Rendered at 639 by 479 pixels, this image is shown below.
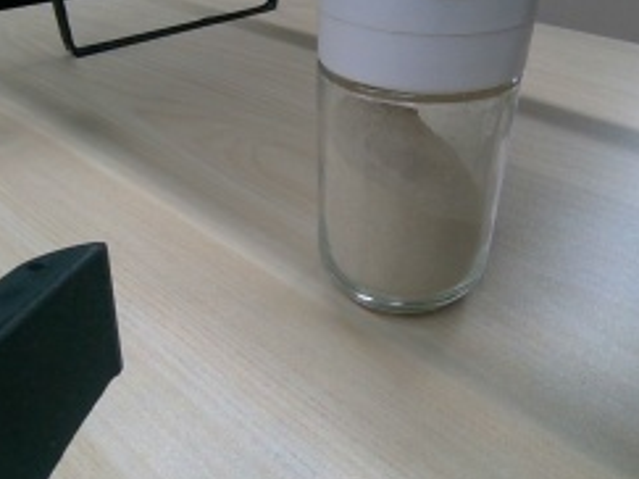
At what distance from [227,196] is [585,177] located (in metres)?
0.172

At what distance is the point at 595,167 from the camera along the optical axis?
0.928ft

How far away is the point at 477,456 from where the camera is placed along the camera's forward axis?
6.23 inches

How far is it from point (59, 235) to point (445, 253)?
154mm

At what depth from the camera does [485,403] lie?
6.75 inches

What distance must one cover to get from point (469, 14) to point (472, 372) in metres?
0.107

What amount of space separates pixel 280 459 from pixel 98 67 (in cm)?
31.7

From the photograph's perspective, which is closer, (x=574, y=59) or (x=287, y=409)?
(x=287, y=409)

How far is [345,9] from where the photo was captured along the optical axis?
145 mm

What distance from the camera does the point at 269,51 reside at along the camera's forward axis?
410mm

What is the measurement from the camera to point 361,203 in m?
0.178

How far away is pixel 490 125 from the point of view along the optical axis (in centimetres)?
16.1

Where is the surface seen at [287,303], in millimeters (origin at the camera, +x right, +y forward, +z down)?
(-11, 204, 23)

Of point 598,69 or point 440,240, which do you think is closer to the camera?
point 440,240

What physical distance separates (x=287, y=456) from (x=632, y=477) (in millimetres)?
94

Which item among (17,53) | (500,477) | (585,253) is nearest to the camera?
(500,477)

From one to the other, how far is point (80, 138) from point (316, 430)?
0.707ft

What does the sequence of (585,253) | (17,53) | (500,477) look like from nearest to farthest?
(500,477)
(585,253)
(17,53)

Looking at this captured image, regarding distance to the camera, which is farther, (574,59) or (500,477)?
(574,59)

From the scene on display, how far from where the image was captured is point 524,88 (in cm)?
36.6

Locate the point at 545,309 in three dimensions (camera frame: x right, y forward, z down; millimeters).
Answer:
(81, 203, 25)

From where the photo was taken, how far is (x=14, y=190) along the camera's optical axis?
262 mm

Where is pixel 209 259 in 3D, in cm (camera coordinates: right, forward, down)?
(-4.3, 22.4, 0.8)
